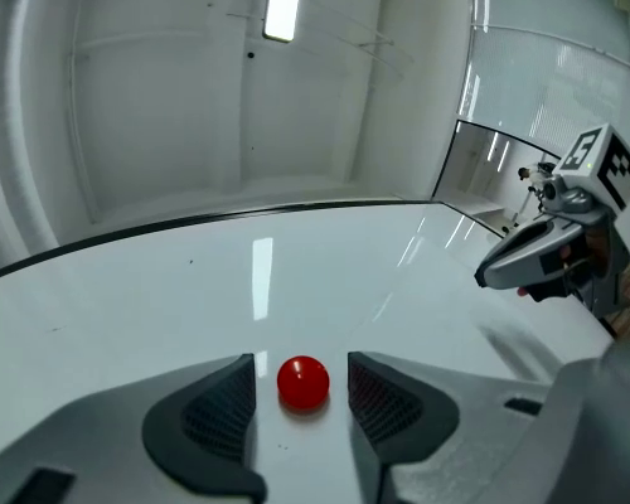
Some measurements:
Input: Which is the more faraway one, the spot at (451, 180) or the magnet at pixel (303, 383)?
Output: The spot at (451, 180), I'd say.
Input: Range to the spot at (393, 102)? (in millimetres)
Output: 1902 mm.
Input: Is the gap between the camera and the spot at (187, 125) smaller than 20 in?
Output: nope
